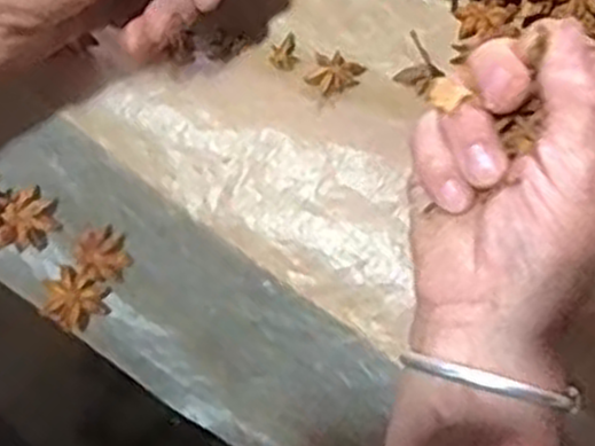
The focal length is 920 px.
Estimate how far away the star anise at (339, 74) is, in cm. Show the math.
Edge pixels: (315, 57), (359, 82)
Real size ~ 2.3 cm
Apparent size = sqrt((359 - 315)**2 + (82 - 57)**2) = 51 px
Distance = focal length * real size / apparent size = 920 * 2.3 / 51 = 41.5 cm
